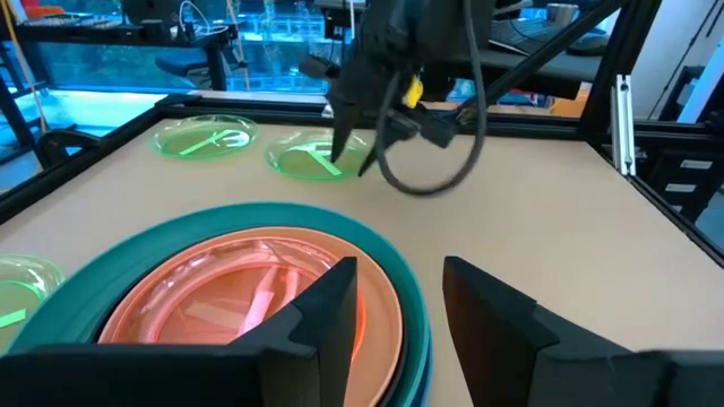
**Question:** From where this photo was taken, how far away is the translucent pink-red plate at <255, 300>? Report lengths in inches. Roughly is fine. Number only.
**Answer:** 11

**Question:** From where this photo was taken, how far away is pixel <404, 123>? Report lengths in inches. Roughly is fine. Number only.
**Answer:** 14

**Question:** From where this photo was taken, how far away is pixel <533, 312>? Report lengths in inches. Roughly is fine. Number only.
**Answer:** 3

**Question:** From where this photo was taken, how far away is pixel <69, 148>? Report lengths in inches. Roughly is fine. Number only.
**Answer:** 20

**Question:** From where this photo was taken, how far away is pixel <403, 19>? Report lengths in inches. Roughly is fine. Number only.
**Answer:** 12

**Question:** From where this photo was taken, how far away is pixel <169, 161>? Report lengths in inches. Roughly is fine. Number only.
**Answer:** 19

